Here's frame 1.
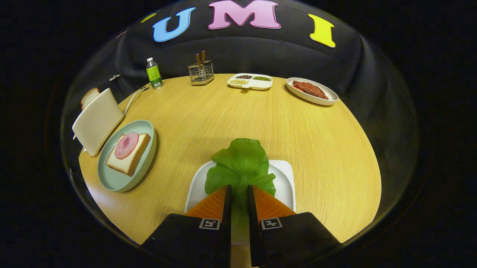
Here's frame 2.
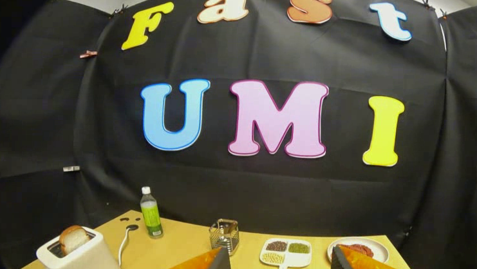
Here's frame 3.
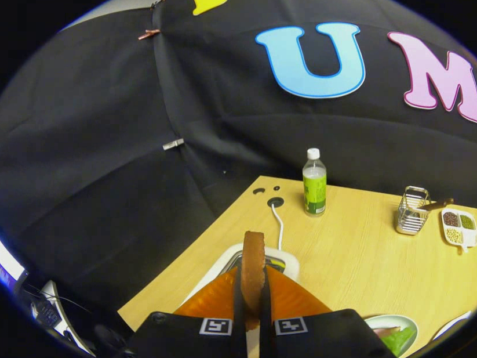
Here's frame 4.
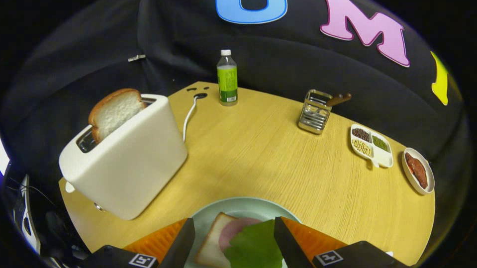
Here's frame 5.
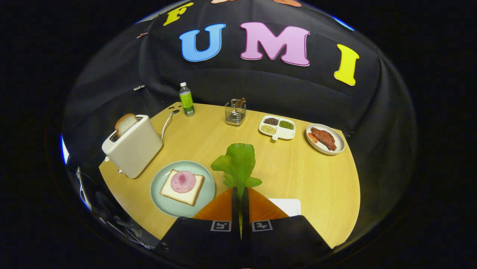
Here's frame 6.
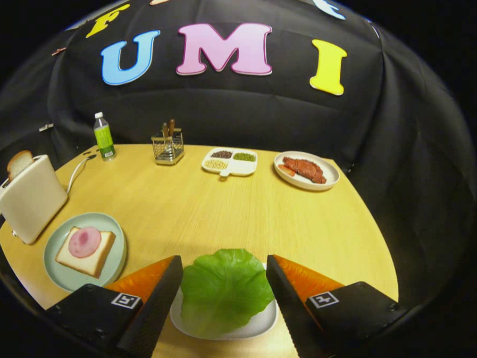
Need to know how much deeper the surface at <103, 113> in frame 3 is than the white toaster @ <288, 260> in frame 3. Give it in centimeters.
approximately 31.7 centimeters
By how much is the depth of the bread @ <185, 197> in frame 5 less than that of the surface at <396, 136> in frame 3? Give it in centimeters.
15.8 centimeters
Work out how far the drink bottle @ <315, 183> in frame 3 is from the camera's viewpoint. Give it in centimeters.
approximately 45.7 centimeters
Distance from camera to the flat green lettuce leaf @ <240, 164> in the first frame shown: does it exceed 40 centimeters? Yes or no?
no
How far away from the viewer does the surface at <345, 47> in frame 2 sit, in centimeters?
approximately 69.4 centimeters
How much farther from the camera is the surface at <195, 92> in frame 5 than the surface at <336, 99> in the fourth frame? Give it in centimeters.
44.3 centimeters
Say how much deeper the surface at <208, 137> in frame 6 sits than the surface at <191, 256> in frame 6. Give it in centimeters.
approximately 44.9 centimeters
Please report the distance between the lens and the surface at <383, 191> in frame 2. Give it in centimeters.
approximately 65.2 centimeters
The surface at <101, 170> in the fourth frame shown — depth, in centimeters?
approximately 15.1 centimeters
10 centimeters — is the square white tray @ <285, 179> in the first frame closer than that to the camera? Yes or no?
no
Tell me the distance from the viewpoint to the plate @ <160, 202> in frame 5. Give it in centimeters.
approximately 24.1 centimeters
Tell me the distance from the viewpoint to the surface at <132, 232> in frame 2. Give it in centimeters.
approximately 69.7 centimeters
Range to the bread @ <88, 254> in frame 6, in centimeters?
approximately 17.8 centimeters
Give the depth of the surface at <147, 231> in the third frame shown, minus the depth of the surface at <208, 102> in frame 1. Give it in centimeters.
39.5 centimeters
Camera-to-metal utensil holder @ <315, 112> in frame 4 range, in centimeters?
approximately 40.8 centimeters
